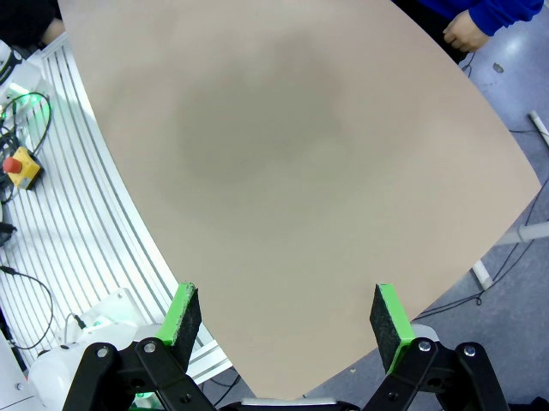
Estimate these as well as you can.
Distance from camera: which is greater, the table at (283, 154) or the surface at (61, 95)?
the surface at (61, 95)
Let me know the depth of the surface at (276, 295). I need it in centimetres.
40.9 cm
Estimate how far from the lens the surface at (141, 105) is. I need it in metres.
0.468 m
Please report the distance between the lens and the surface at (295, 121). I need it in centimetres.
45.0 cm
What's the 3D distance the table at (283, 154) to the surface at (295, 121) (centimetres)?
5.7 cm
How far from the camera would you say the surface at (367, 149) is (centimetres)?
43.8 cm
